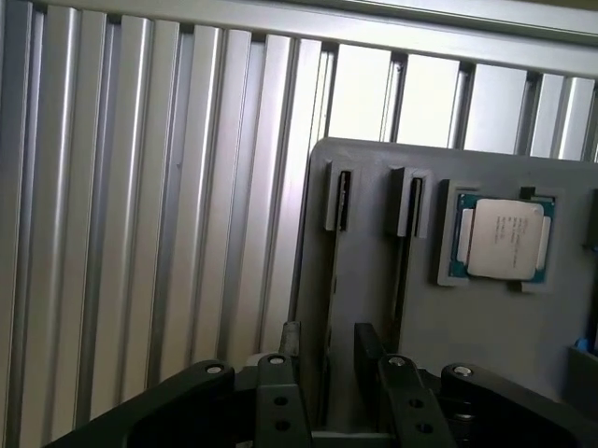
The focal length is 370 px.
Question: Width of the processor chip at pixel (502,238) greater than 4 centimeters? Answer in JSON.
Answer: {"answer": true}

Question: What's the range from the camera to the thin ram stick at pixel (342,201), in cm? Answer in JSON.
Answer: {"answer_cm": 18.3}

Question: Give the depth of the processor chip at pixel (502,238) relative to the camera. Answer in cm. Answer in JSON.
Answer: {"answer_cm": 19.6}

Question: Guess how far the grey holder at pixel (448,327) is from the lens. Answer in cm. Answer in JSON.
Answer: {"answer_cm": 21.2}

